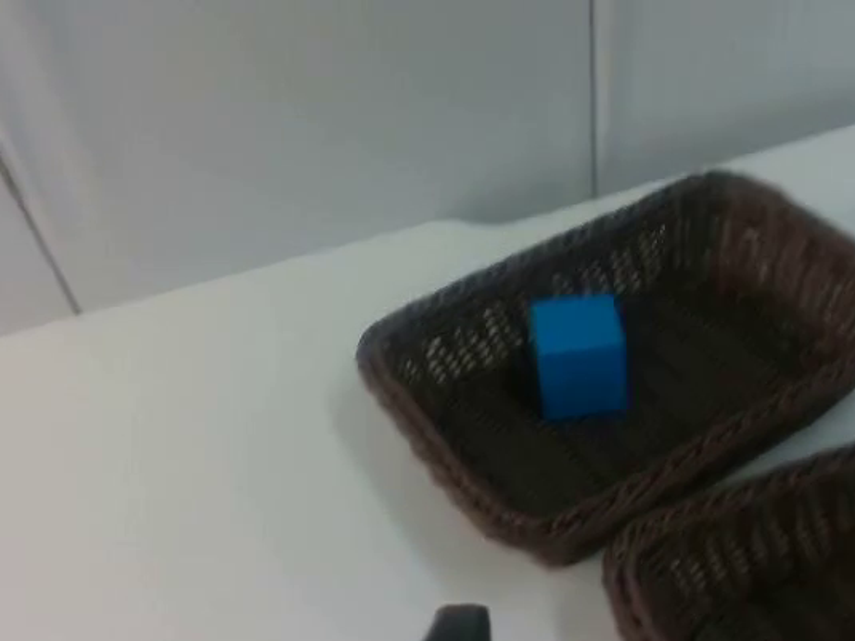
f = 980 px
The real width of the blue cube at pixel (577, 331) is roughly 1.9 in.
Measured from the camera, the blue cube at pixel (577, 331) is 21.5 in away.
